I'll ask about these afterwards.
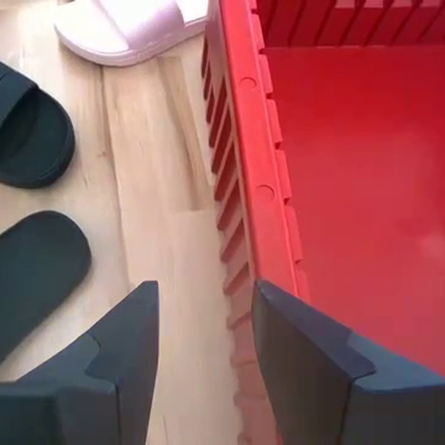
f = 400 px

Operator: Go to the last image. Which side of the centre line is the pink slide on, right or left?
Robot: left
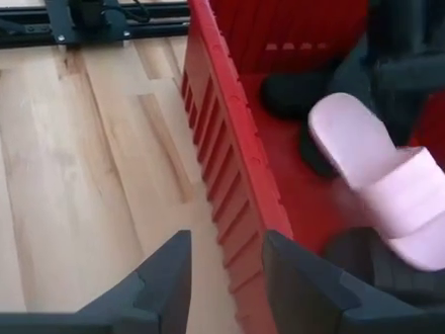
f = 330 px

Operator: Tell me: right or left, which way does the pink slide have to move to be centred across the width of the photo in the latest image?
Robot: left
